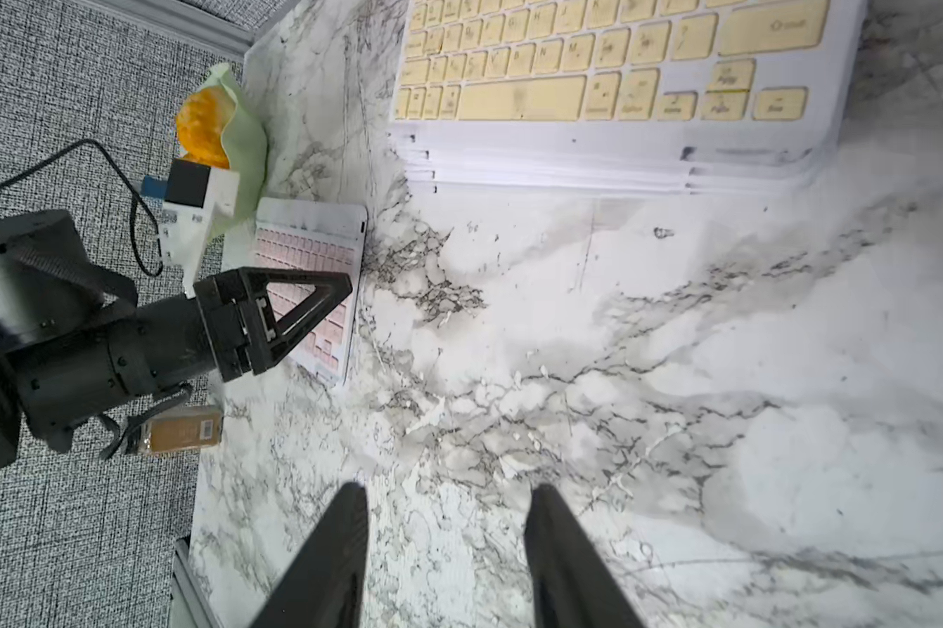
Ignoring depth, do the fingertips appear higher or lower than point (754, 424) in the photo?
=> lower
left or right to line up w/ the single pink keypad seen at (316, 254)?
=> left
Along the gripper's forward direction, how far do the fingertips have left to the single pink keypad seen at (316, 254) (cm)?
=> 35.2
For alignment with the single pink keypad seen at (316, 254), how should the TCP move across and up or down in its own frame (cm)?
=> left 13.3, then down 12.7
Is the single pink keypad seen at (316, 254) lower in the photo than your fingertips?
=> no
